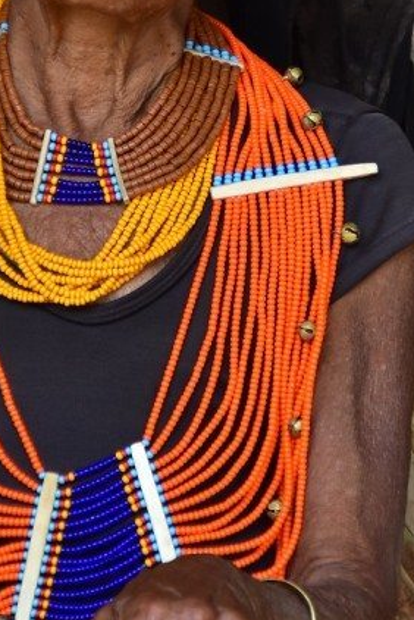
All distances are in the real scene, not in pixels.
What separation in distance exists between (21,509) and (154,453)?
16cm

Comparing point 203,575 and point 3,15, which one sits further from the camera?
point 3,15

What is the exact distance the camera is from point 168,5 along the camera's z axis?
223 cm

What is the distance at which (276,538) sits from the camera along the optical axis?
2.08 meters

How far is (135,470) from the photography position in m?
2.07

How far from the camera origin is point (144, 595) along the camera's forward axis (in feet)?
5.67

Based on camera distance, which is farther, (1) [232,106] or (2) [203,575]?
(1) [232,106]

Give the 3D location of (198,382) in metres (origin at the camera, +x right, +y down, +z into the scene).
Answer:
(-0.01, 0.08, 2.14)

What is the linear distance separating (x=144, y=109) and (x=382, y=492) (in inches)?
21.8

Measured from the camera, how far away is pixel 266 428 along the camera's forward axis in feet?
6.97

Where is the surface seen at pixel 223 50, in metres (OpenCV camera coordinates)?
(0.02, -0.33, 2.38)

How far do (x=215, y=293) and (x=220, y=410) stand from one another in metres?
0.14

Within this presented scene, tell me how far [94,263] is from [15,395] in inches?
6.9

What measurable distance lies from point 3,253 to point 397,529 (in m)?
0.55

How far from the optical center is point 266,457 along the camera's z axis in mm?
2104

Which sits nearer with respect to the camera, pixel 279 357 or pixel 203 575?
pixel 203 575

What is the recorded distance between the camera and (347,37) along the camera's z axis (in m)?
2.75

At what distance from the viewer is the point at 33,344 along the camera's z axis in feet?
7.02

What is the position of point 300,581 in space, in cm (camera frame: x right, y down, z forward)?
(10, 29, 206)

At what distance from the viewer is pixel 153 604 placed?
1.71 metres

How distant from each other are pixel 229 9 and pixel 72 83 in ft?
1.82
